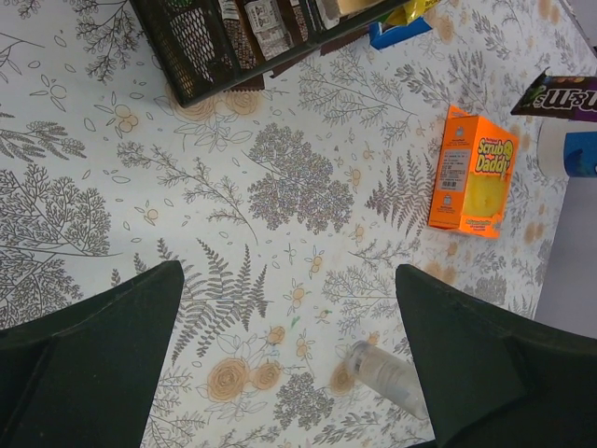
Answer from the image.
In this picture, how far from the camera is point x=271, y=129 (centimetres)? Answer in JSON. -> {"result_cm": 30.8}
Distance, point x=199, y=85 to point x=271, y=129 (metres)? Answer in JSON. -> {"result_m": 0.080}
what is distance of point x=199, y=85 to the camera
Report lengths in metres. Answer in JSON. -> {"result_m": 0.244}
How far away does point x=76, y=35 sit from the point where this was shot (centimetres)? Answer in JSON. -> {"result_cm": 22.1}
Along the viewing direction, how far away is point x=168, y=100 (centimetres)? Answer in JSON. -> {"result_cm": 25.7}
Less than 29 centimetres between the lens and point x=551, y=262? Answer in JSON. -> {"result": false}
